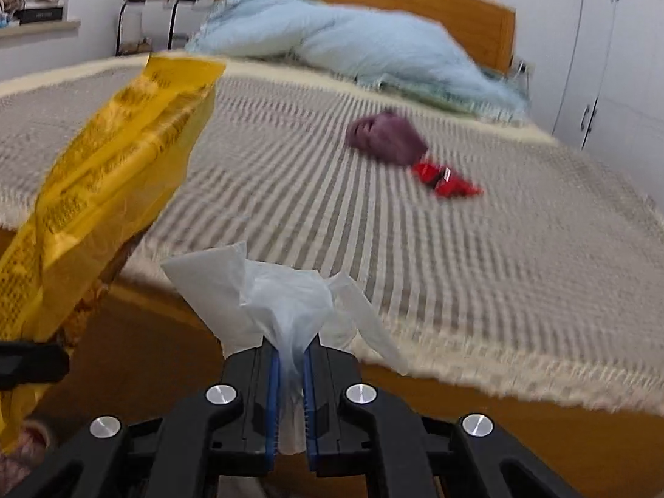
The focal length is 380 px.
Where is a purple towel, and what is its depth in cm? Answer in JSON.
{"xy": [386, 137], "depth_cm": 48.1}
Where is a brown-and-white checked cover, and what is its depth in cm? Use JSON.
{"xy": [552, 285], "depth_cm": 27.2}
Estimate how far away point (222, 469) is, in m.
0.064
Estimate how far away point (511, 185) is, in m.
0.504
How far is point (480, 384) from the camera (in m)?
0.196
